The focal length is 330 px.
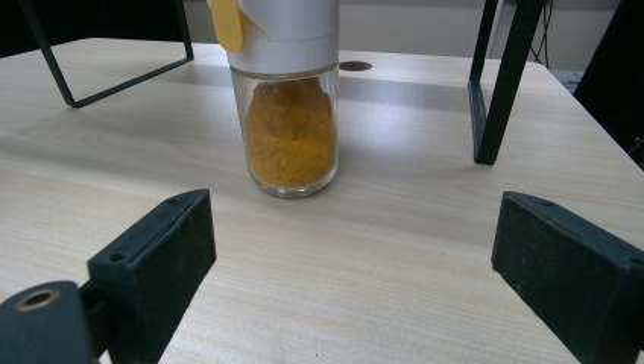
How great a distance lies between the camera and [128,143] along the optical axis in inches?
9.15

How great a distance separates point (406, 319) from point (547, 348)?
46mm

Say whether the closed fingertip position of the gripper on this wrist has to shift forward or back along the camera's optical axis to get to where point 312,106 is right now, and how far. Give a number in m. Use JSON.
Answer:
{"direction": "forward", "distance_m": 0.034}

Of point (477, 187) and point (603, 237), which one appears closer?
point (603, 237)

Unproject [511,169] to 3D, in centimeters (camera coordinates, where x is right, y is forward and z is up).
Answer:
(11.4, 19.9, 0.8)

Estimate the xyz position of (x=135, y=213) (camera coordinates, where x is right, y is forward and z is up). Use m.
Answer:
(-0.096, 0.170, -0.016)

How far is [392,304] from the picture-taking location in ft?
0.409

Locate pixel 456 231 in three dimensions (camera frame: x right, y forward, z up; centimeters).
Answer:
(6.4, 15.6, -2.3)

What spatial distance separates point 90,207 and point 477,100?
0.285 metres

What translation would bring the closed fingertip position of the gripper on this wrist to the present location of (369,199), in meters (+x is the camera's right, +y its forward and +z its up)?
(0.017, 0.064, -0.003)

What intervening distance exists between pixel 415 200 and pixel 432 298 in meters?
0.060

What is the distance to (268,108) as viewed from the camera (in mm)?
144

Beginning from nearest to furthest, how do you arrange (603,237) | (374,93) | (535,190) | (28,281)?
(603,237), (28,281), (535,190), (374,93)

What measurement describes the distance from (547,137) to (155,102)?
0.318 m

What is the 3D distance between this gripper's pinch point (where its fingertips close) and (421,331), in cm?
5.3

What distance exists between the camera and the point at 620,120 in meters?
0.972

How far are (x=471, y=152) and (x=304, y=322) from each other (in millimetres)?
158

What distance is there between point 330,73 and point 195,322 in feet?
0.370

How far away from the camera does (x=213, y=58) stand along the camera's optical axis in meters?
0.414

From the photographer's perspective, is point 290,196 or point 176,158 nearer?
point 290,196

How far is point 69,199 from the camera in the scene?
18.0 centimetres

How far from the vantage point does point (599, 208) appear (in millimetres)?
168

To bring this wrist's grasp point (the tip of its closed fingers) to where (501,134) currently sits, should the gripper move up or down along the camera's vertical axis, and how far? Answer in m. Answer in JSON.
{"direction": "up", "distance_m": 0.034}

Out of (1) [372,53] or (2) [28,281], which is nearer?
(2) [28,281]

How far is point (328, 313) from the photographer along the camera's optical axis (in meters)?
0.122

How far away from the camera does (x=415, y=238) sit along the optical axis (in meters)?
0.152

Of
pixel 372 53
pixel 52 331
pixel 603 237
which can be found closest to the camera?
pixel 52 331
